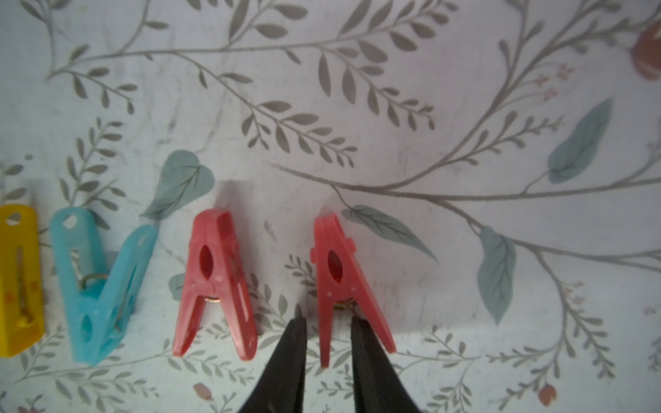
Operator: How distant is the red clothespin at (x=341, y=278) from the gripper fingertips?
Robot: About 2.8 cm from the red clothespin at (x=341, y=278).
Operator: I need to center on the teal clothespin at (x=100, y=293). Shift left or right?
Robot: My answer: left.
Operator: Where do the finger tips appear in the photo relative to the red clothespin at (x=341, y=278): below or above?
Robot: The finger tips appear below the red clothespin at (x=341, y=278) in the photo.
